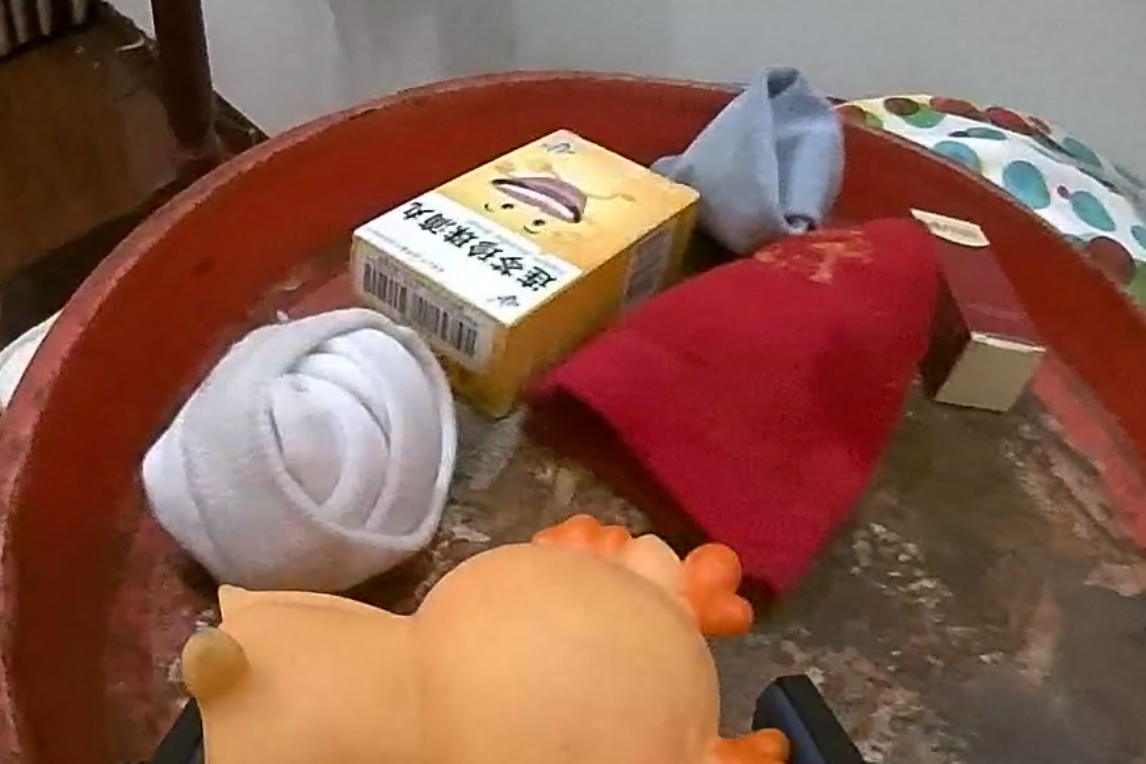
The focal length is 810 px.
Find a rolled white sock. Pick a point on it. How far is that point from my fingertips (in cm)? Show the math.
Where the fingertips would meet: pixel (511, 697), depth ≈ 12.9 cm
Rolled white sock: pixel (313, 445), depth ≈ 12.6 cm
Ahead = object depth - fingertip depth = 12.6 - 12.9 = -0.3 cm
Right of the fingertips ≈ -3.2 cm
Down from the fingertips ≈ -4.1 cm
Distance = sqrt(ahead^2 + right^2 + down^2) = sqrt((-0.3)^2 + (-3.2)^2 + (-4.1)^2) = 5.2 cm
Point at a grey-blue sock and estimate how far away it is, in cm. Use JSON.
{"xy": [772, 156], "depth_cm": 19.4}
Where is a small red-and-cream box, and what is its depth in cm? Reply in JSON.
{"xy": [982, 334], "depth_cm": 19.1}
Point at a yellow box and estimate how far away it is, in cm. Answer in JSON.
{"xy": [523, 261], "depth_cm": 18.3}
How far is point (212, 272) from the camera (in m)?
0.192
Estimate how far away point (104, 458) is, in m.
0.155
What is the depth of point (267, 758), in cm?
8.8
